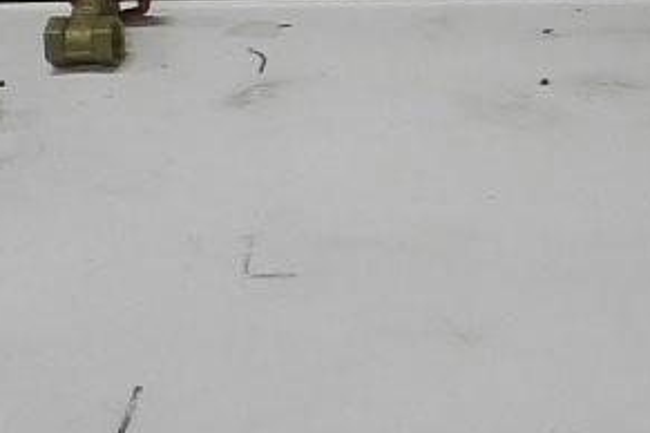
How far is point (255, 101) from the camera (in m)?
0.534
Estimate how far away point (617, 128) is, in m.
0.506
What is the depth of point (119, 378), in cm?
35.3
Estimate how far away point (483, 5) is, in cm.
64.8
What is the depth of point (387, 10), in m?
0.644
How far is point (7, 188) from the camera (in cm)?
46.5
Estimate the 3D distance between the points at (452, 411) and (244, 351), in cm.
7.5
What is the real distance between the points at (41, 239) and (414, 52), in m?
0.224
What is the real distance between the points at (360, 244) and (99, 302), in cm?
9.6
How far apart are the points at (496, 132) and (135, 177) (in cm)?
16.0
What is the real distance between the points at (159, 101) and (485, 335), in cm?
24.1
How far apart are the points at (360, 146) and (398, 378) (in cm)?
15.9
